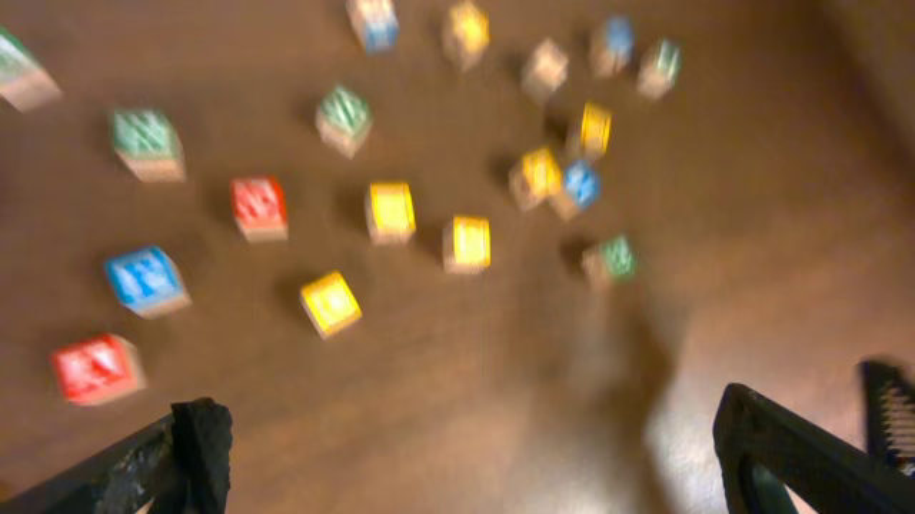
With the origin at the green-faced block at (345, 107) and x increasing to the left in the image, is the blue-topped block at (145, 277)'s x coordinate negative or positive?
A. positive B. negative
A
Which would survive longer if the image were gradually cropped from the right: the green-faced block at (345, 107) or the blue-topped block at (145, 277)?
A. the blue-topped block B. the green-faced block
A
